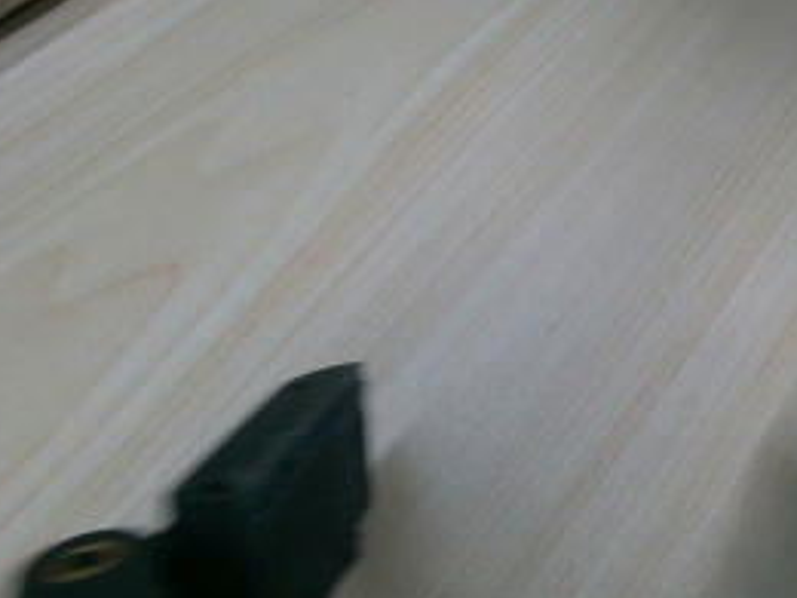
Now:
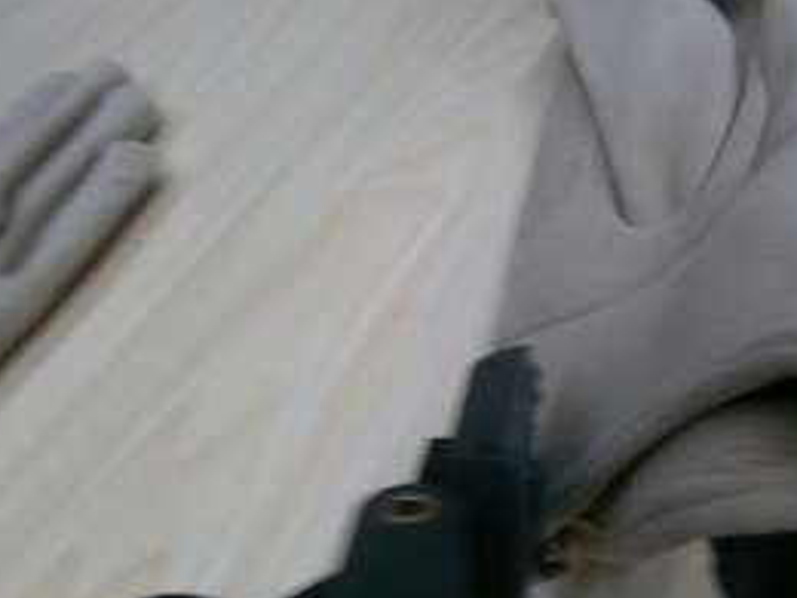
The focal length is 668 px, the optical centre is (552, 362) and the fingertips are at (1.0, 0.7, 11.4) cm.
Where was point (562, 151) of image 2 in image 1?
out of view
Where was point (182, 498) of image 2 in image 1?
[204, 212]
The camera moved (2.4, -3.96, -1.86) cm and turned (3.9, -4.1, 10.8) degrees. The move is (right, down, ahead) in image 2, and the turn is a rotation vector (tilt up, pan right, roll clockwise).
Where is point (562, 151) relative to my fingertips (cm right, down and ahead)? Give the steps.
Same point in image 1: out of view, so can't triangulate
Estimated depth ≈ 18.3 cm
Right of the camera = (x − centre x) × depth / focal length = (562 − 552) × 18.3 / 668 = 0.3 cm
Down from the camera = (y − centre y) × depth / focal length = (151 − 362) × 18.3 / 668 = -5.8 cm
From the fingertips = (right, down, depth) − fingertips = (0.3, -5.8, 18.3) − (1.0, 0.7, 11.4) = (-0.7, -6.5, 6.9) cm
If I closed now, would that point be between the fingertips? no
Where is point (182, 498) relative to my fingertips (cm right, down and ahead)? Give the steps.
Same point in image 1: (204, 212)
Lens distortion: small
With the camera's turn undone = (204, 212) rotated by (-3.9, 4.1, -10.8) degrees = (249, 323)
Shift in y = 323 − 498 = -175 px
Pixels from centre = 323 − 362 = -39 px
Depth = (focal length × move down − pixels from centre × move ahead) / shift = (668 × (-3.96) − (-39) × (-1.86)) / (-175) = (-2645.28 − 72.54) / (-175) = -2717.82 / (-175) = 15.5 cm
Right of the camera = (x − centre x) × depth / focal length = (182 − 552) × 15.5 / 668 = -8.6 cm
Down from the camera = (y − centre y) × depth / focal length = (498 − 362) × 15.5 / 668 = 3.2 cm
From the fingertips = (right, down, depth) − fingertips = (-8.6, 3.2, 15.5) − (1.0, 0.7, 11.4) = (-9.6, 2.5, 4.1) cm
If I closed now, would that point be between the fingertips? no
